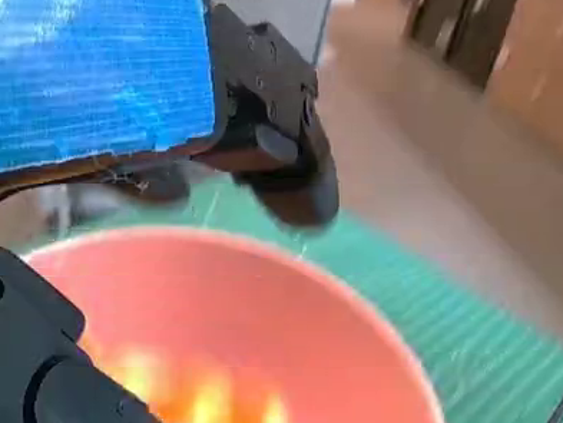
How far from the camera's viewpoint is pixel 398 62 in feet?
10.992

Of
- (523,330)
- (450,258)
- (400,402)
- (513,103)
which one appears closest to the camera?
(400,402)

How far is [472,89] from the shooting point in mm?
3112

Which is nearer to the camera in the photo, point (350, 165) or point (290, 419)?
point (290, 419)

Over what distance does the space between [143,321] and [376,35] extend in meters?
3.681

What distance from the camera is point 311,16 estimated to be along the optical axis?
0.984m

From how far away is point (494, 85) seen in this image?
2824mm

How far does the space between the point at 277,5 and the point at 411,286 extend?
0.670 metres

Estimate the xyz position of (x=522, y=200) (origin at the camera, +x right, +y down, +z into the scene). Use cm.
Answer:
(87.4, -3.9, 217.2)

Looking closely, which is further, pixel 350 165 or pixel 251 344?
pixel 350 165

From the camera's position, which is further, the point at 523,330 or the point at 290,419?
the point at 523,330

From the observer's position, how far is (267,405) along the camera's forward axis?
0.829ft

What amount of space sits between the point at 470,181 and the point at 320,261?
76.54 inches

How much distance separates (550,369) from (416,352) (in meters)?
0.083

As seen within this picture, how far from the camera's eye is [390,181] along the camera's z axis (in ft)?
7.111

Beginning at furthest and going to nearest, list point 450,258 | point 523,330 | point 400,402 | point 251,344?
point 450,258 > point 523,330 > point 251,344 > point 400,402

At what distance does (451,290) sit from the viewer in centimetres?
42.0

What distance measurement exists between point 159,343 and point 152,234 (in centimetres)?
5.6

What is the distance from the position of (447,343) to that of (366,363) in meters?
0.156

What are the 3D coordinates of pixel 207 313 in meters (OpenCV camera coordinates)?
(-0.037, 0.051, 0.276)

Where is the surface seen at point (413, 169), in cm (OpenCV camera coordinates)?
(50.5, -15.9, 226.5)

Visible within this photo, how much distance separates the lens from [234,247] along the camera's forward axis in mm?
271

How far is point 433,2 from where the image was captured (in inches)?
132.15
